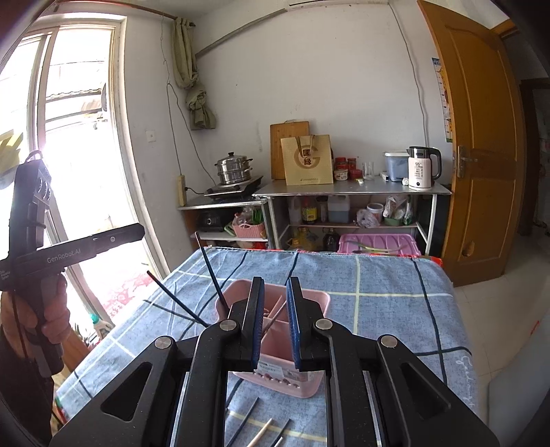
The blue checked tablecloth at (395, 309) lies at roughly 35.5 cm from the camera.
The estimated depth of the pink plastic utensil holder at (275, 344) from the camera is 26.7 cm.
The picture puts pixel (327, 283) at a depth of 48.1 cm.
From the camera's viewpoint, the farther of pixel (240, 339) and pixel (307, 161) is pixel (307, 161).
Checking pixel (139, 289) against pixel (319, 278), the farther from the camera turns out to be pixel (139, 289).
